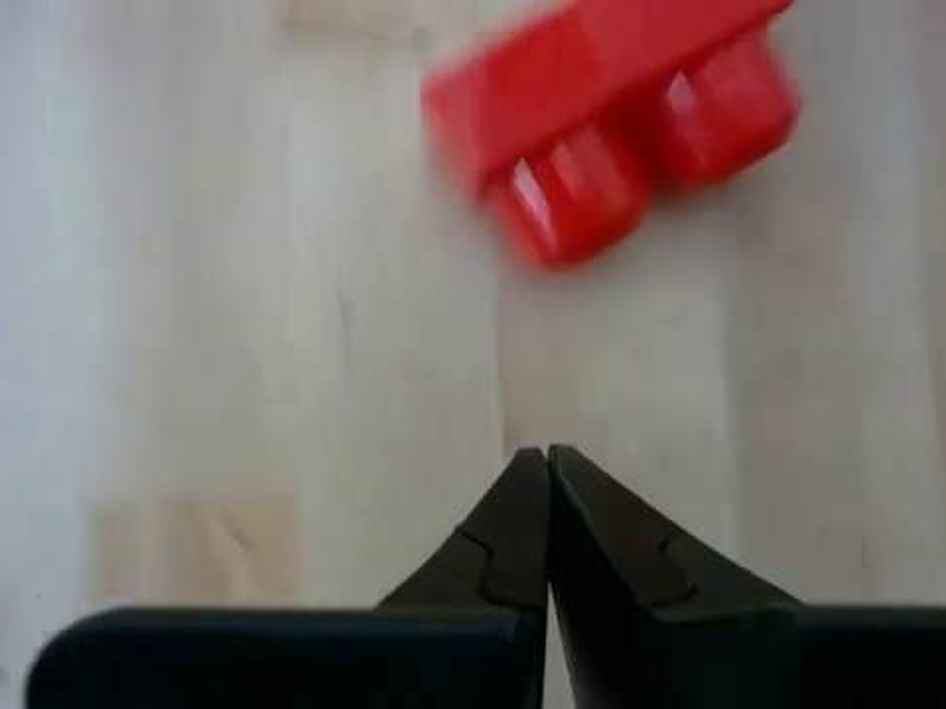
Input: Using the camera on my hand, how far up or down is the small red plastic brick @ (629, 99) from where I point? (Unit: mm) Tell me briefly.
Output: Nudge it 60 millimeters up.
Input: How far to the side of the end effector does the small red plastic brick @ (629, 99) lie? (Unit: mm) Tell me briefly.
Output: 13 millimeters to the right, more or less.
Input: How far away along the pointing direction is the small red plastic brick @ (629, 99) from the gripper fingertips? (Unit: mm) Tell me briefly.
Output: The small red plastic brick @ (629, 99): 15 millimeters.
